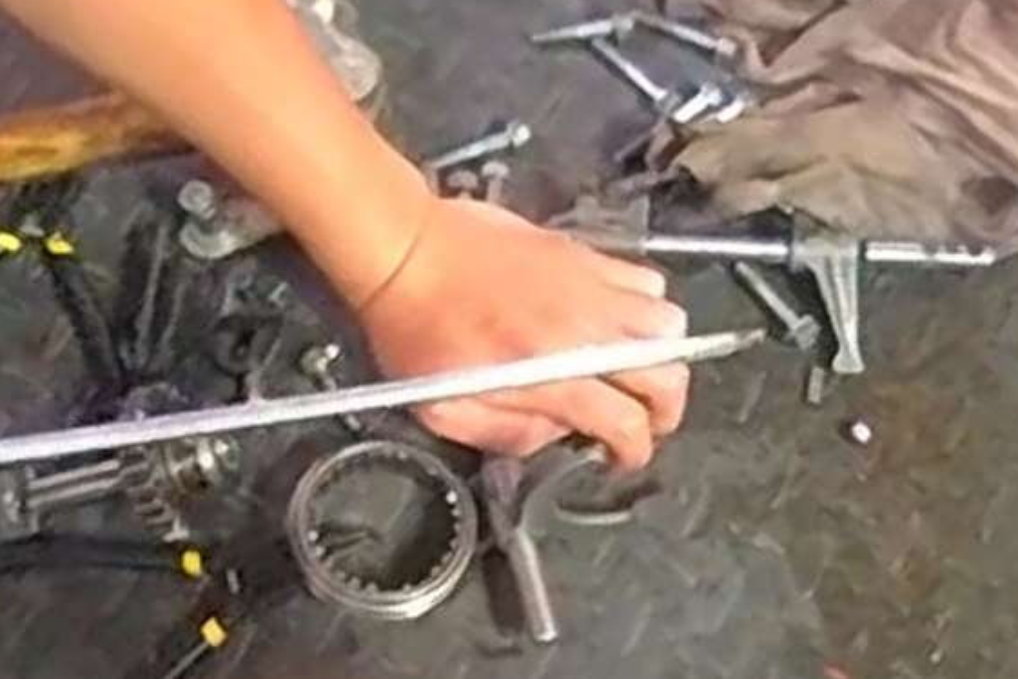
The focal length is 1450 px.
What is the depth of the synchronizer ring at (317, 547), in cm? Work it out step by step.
Edges: (283, 527), (479, 527)
Actual size ≈ 7.7 cm
Apparent size = 479 - 283 = 196 px
Depth = focal length × actual size / apparent size = 1450 × 7.7 / 196 = 57.0 cm
